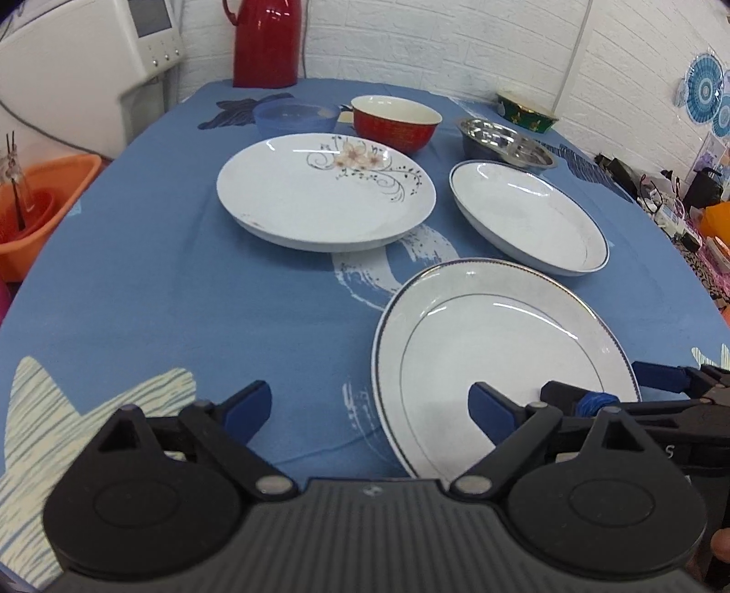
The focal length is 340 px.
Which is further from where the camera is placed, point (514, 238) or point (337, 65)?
point (337, 65)

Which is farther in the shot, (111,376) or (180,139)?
(180,139)

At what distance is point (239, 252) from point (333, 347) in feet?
0.346

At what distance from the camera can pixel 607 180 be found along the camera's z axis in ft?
1.809

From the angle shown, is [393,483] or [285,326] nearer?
[393,483]

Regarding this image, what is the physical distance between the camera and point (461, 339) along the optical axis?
20.4 centimetres

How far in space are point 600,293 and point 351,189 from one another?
0.855 feet

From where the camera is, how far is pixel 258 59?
0.505m

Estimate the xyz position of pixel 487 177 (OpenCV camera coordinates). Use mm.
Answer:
(123, -140, 348)

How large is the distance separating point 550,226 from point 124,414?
38.3 cm

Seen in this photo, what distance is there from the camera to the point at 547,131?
2.324 ft

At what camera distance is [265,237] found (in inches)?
8.52

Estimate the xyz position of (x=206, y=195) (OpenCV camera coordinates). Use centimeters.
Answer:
(-15.7, -9.9, 27.5)

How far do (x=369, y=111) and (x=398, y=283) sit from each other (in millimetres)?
266

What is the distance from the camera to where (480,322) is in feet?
0.704

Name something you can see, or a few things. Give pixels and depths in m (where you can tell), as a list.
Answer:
- counter (159, 283): 0.203 m
- white brick wall (410, 41): 0.607 m
- orange plastic tub (41, 200)
- translucent blue plastic bowl (294, 116)

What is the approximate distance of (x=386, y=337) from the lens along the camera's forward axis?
6.91 inches

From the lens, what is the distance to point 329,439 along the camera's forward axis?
160 millimetres
